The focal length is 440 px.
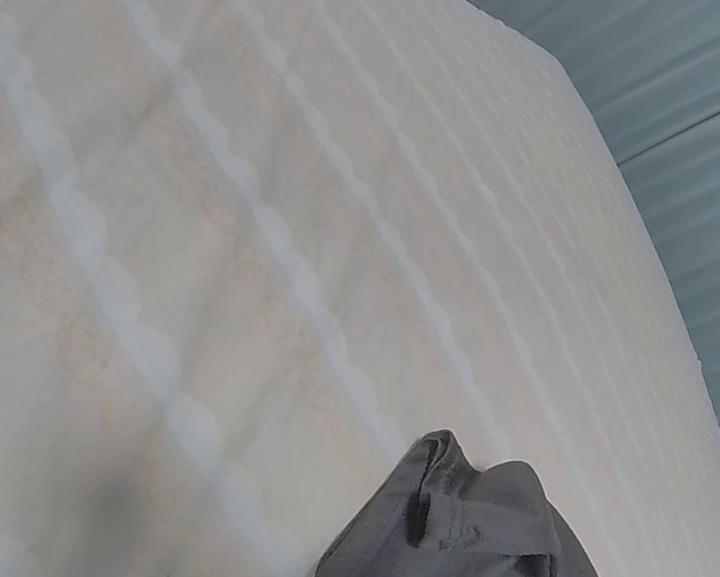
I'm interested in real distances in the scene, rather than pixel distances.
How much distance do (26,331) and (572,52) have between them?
1.593 metres

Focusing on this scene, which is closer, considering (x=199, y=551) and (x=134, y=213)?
(x=199, y=551)

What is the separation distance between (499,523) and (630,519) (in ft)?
0.951

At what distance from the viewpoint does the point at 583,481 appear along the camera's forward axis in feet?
0.984

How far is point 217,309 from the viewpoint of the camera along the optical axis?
0.558 ft

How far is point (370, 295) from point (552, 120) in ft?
2.095

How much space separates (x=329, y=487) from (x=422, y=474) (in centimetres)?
4.7

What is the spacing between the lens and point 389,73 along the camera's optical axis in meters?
0.351

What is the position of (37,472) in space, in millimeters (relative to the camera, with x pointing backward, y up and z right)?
(-107, -49, -98)

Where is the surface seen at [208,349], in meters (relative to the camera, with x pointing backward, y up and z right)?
(-0.160, -0.021, -0.057)

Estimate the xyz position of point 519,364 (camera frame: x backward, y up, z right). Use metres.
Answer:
(-0.298, -0.052, 0.114)

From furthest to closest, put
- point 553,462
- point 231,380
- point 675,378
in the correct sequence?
1. point 675,378
2. point 553,462
3. point 231,380

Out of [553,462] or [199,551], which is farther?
[553,462]

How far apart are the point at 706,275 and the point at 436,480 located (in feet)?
4.798

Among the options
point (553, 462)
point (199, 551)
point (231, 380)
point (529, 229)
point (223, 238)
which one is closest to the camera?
point (199, 551)

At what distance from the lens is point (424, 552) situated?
0.162 meters

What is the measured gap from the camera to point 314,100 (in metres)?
0.269

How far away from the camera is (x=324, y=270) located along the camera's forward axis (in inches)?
8.43

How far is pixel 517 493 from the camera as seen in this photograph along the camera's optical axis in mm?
185

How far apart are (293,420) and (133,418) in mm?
63

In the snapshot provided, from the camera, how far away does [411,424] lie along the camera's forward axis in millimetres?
209

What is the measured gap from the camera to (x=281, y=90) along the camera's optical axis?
0.833 feet

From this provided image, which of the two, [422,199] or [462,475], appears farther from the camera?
[422,199]
